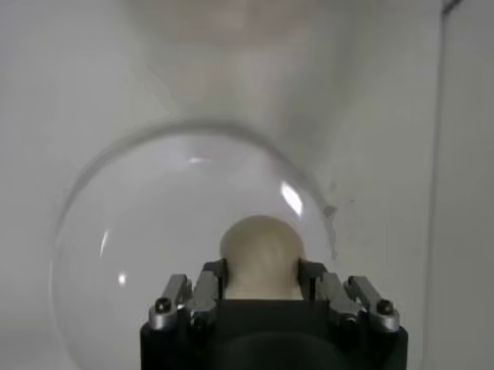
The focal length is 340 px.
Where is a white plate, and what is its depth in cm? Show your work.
Position in the image: (187, 177)
Edge pixels: (51, 296), (293, 168)
Apparent size = sqrt((293 - 51)^2 + (296 - 168)^2) = 274 px
True size ≈ 31.5 cm
Depth = focal length * true size / apparent size = 340 * 31.5 / 274 = 39.1 cm
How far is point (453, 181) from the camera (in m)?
0.434
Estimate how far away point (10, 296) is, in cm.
36.2
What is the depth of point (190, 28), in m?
0.409
